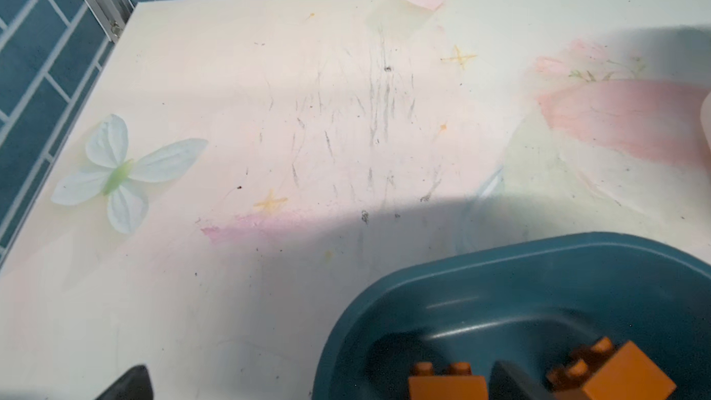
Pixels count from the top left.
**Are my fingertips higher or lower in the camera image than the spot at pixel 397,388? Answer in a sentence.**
The fingertips are higher in the camera image.

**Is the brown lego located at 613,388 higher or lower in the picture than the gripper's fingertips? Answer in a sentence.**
In the picture, the brown lego located at 613,388 appears lower than the gripper's fingertips.

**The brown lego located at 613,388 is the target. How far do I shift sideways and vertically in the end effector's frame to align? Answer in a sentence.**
To center the brown lego located at 613,388 on the tool axis, the gripper moves 121 mm to the right and 45 mm down.

